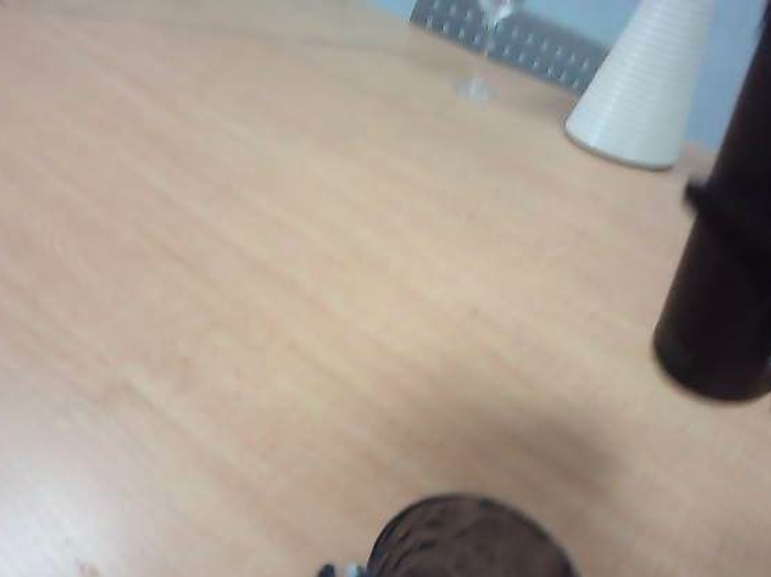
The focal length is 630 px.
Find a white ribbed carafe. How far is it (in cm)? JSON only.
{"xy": [629, 117], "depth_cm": 83.8}
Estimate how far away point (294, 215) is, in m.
0.56
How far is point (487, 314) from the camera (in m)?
0.51
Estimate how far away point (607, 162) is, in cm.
84.8
